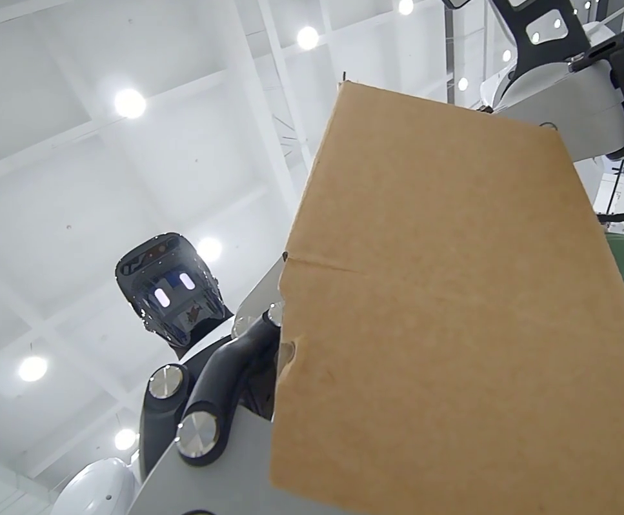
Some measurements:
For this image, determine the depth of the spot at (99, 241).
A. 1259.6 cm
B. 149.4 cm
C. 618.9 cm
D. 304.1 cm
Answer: D. 304.1 cm
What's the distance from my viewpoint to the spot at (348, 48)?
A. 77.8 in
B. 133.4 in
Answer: B. 133.4 in
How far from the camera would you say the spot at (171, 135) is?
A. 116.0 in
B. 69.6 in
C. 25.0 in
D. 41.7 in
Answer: A. 116.0 in
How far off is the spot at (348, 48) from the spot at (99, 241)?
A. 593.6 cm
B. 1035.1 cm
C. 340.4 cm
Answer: C. 340.4 cm
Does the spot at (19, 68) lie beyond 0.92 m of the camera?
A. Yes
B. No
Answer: A. Yes
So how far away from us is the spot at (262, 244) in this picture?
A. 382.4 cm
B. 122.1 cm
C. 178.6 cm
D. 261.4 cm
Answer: A. 382.4 cm
